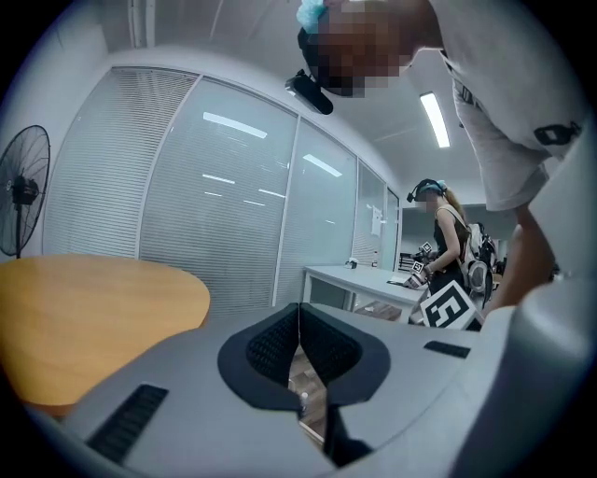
Query: At what distance from the camera does point (186, 318) appear?
Result: Approximately 292 mm.
Query: point (183, 190) vs point (374, 244), which is further away
Result: It's point (374, 244).
Query: Need to know the nearer one: point (216, 303) or point (332, 224).
Result: Point (216, 303) is closest.
Query: For this image, determine the depth of point (331, 249).
Result: The depth is 1638 mm.
Query: So how far away from us is point (354, 287) in this picture?
Result: Approximately 897 mm.
